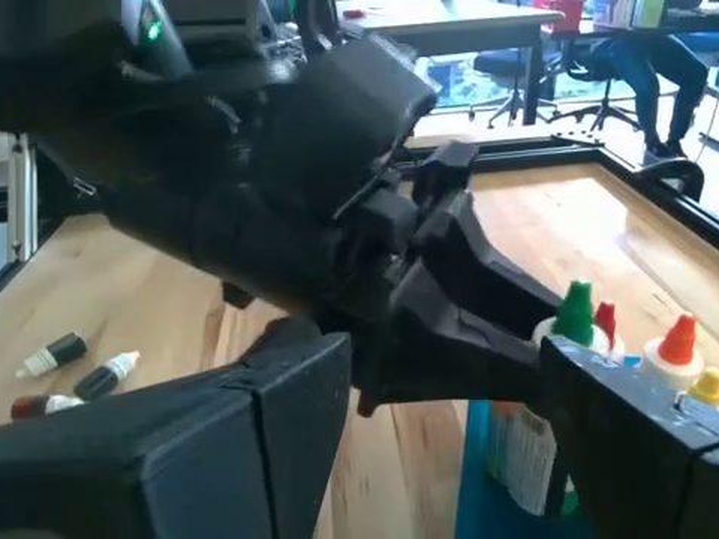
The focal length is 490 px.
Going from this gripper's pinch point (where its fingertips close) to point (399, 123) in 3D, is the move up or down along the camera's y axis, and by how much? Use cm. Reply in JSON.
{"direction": "up", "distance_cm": 6.4}

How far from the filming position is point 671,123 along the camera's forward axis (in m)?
2.722

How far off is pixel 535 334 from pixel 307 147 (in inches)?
4.32

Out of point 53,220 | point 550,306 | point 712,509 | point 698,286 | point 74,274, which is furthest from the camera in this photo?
point 53,220

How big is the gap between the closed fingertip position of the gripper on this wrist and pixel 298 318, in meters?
0.059

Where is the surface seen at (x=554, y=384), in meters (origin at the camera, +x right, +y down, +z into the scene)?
(0.039, 0.023, 0.093)

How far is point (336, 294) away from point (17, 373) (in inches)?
13.77

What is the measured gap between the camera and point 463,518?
267 millimetres

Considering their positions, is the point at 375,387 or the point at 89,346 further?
the point at 89,346

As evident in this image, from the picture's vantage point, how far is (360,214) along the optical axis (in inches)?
7.00

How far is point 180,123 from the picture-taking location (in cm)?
17.1

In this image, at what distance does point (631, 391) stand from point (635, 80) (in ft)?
10.093

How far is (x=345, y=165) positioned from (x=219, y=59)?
11.2 centimetres

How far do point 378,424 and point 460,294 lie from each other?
0.163m

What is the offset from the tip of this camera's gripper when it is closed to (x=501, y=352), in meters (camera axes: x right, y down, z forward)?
(0.028, 0.010, 0.057)

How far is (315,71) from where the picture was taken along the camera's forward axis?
0.154m

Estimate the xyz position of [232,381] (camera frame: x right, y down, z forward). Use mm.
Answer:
(-18, 16, 72)

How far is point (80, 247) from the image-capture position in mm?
579

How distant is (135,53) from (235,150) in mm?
49

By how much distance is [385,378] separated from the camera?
0.554ft

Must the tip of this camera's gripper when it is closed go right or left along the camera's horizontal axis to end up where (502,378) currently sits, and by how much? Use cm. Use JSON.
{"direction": "right", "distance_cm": 3.0}

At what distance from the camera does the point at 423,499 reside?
0.284 m

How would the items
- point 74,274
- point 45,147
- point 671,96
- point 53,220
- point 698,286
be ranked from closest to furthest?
point 45,147 → point 698,286 → point 74,274 → point 53,220 → point 671,96

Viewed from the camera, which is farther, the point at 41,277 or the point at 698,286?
the point at 41,277

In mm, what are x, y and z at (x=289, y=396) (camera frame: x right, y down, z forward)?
(-10, 19, 73)

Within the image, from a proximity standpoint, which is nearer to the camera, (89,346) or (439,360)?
(439,360)

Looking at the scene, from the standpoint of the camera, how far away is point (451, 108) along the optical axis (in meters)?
3.267
